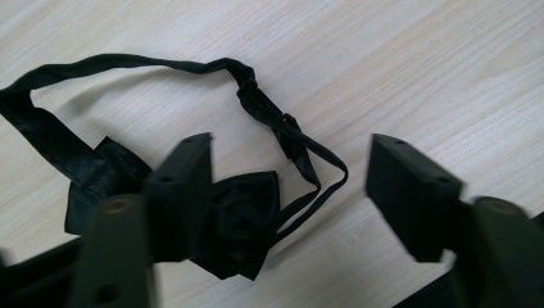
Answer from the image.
If I'm looking through this camera, how far away is the thin looped strap at (128, 60)? I need it in cm.
~13 cm
How far into the scene is the surface at (189, 114), counting from the camera? I need it in cm.
~14 cm
Say the depth of the surface at (374, 230). I need it in cm.
~14 cm
